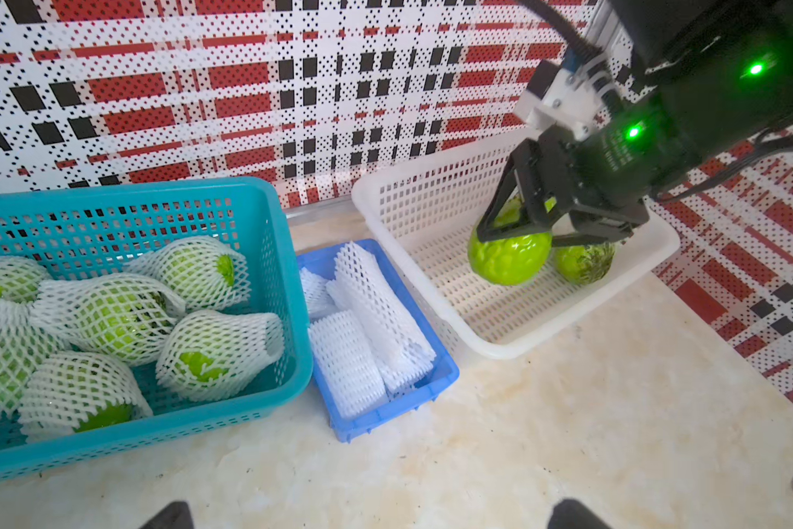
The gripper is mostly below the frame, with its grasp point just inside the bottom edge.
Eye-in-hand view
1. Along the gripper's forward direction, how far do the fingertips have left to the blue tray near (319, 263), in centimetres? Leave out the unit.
34.9
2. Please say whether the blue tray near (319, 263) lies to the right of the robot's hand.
No.
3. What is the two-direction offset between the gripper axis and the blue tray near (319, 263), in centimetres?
left by 6.0, down by 5.9
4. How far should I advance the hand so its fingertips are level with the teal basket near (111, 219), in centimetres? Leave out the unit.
32.9
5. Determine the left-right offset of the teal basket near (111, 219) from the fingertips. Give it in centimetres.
left by 27.5
